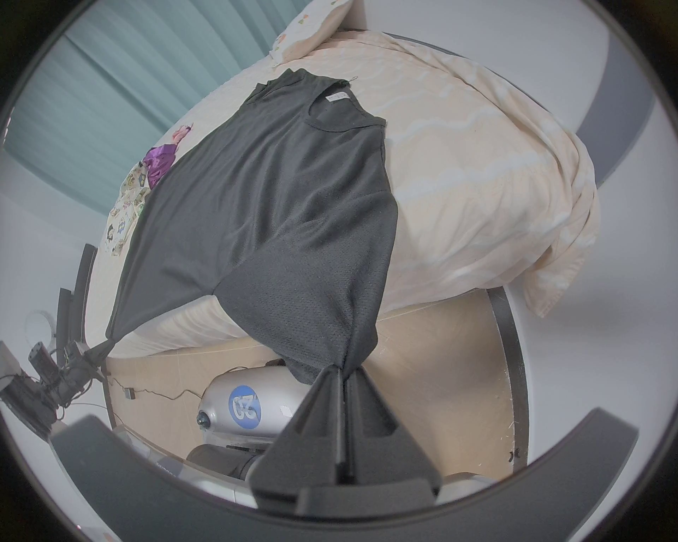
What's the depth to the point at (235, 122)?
29.6 centimetres
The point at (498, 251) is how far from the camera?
16.3 centimetres
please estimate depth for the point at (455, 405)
39.8 centimetres
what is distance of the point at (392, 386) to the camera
46.7 centimetres
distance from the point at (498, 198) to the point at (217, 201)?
33.1 centimetres
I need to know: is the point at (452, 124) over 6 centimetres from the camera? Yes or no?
yes
